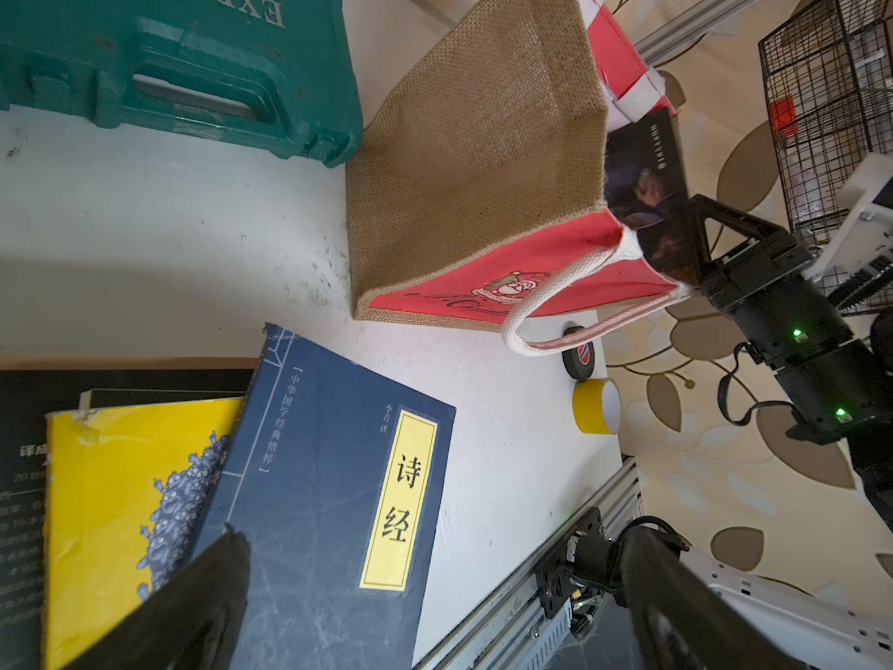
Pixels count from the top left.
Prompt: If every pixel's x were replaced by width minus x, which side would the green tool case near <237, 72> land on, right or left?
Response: right

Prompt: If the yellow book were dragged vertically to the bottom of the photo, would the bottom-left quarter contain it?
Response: yes

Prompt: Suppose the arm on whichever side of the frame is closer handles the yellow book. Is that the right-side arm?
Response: no

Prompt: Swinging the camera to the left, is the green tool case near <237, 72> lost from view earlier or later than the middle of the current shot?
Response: later

